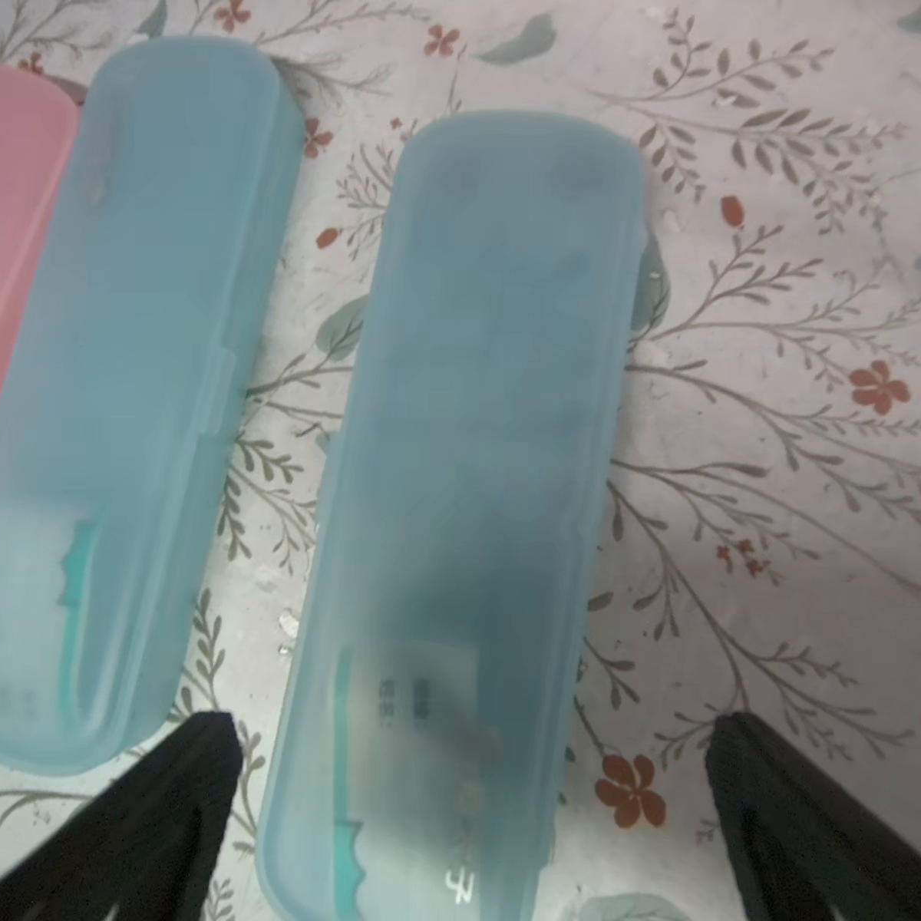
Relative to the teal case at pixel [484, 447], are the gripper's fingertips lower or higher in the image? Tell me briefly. In the image, the gripper's fingertips appear lower than the teal case at pixel [484, 447].
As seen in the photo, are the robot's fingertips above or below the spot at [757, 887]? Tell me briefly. In the photo, the robot's fingertips are above the spot at [757, 887].
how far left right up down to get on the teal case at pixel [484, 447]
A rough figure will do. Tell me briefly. You'd go 0.00 m to the right and 0.02 m up.
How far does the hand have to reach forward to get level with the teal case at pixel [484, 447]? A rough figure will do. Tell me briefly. Approx. 0.08 m.
